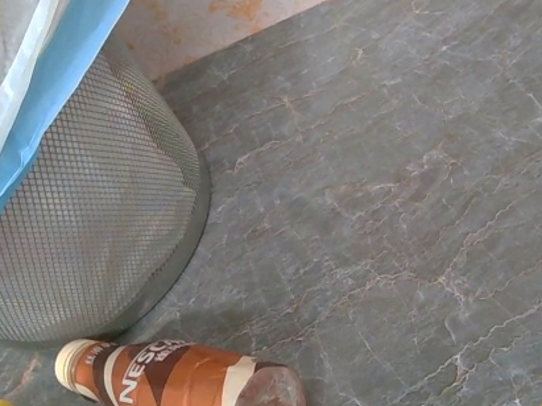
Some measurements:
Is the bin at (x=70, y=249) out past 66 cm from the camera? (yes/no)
no
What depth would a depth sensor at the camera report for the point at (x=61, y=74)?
approximately 23.8 cm
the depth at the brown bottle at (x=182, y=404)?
approximately 22.6 cm
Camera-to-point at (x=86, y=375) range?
approximately 29.2 cm
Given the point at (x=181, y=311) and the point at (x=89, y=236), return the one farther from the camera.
the point at (x=181, y=311)
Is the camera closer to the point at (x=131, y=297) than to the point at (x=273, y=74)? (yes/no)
yes
